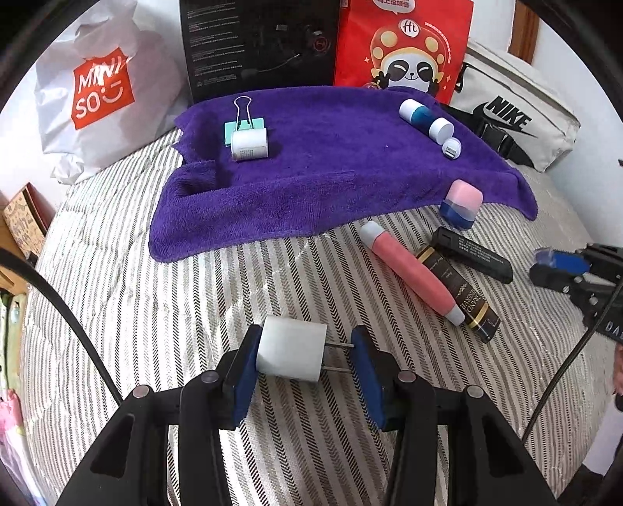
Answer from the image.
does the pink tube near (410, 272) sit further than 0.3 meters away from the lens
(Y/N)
N

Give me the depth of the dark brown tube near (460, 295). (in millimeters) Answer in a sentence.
The camera is separated from the dark brown tube near (460, 295) by 129 millimeters.

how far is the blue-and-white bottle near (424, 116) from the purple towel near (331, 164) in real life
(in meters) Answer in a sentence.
The distance of the purple towel near (331, 164) from the blue-and-white bottle near (424, 116) is about 0.167 meters.

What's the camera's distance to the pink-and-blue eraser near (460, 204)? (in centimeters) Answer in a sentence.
From where the picture was taken, the pink-and-blue eraser near (460, 204) is about 15.2 centimeters away.

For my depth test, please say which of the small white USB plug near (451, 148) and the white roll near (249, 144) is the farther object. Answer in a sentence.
Out of the small white USB plug near (451, 148) and the white roll near (249, 144), the one further from the camera is the small white USB plug.

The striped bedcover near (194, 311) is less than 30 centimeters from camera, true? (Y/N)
Y

